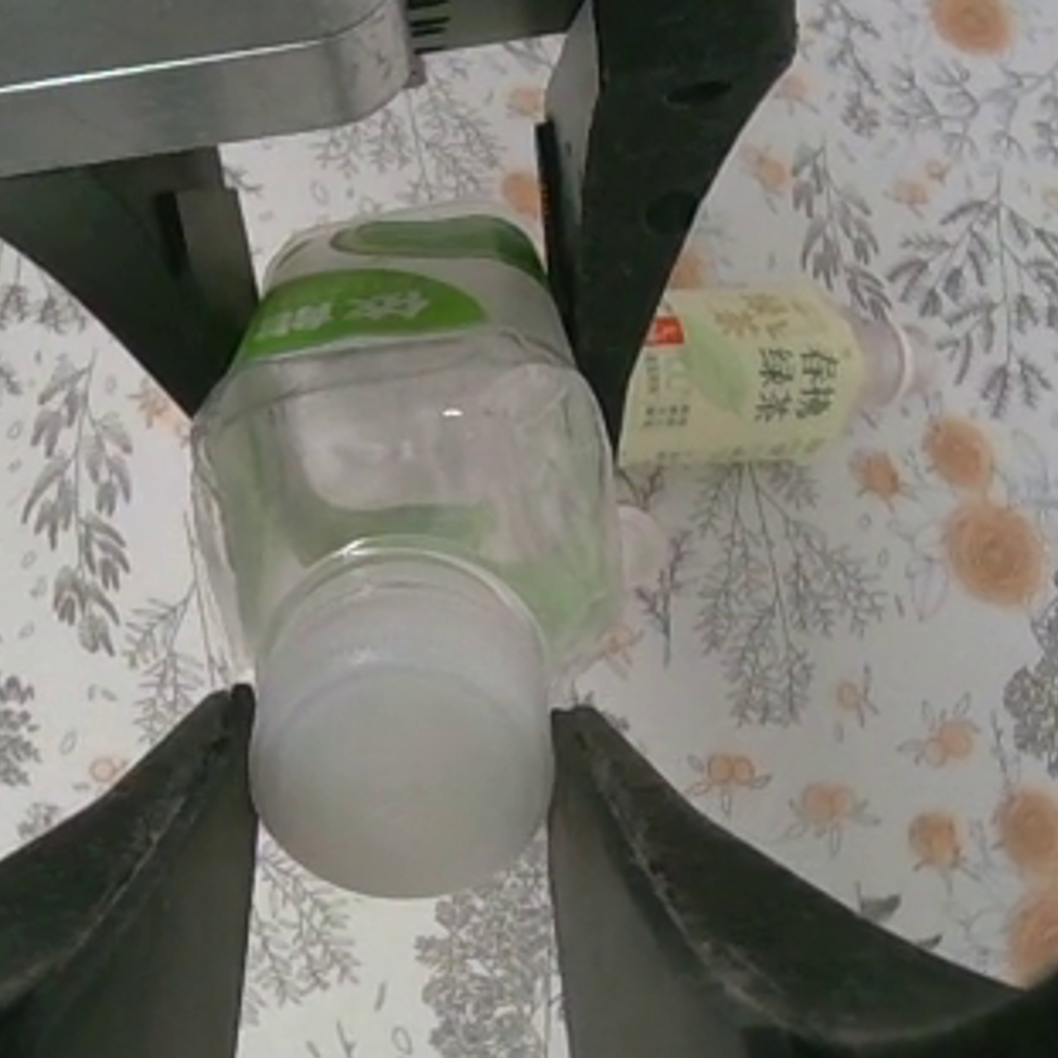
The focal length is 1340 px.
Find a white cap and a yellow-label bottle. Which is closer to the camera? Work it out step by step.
White cap: at (399, 733), depth ≈ 13.7 cm
Yellow-label bottle: at (756, 375), depth ≈ 45.8 cm
Comparison: 13.7 < 45.8
Closer: white cap
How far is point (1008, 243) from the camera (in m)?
0.566
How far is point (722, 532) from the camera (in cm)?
49.8
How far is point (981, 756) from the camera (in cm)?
48.5
